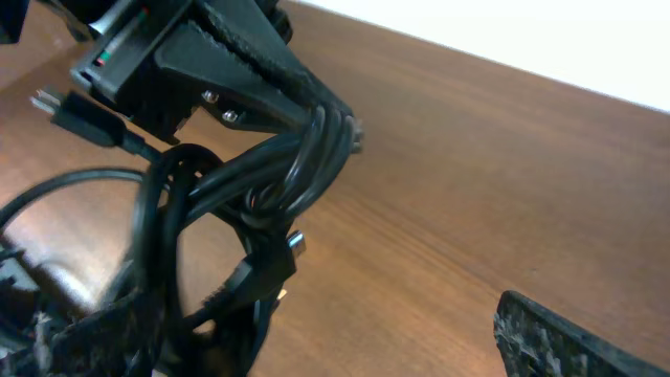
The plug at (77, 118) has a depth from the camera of 13.3 cm.
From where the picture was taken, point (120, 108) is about 14.3 cm away.
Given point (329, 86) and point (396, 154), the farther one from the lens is point (329, 86).
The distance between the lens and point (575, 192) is 47.2 cm.
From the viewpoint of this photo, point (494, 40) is 60.9 cm away.
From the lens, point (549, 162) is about 50.2 cm away.
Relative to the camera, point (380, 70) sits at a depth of 65.2 cm.
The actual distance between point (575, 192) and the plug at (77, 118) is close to 55.7 cm.
